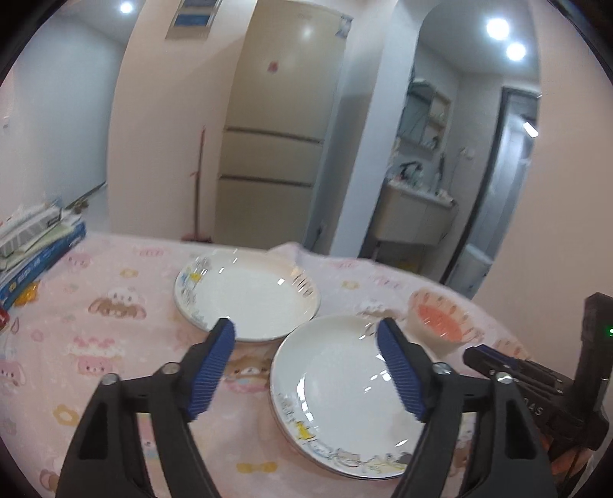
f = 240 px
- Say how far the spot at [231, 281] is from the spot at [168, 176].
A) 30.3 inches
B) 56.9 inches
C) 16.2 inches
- B
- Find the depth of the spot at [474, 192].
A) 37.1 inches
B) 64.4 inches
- B
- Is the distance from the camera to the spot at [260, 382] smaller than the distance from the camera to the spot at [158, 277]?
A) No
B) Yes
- B
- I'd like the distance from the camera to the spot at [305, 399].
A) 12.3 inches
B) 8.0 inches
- B
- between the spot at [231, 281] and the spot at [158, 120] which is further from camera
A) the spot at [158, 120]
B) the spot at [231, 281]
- A
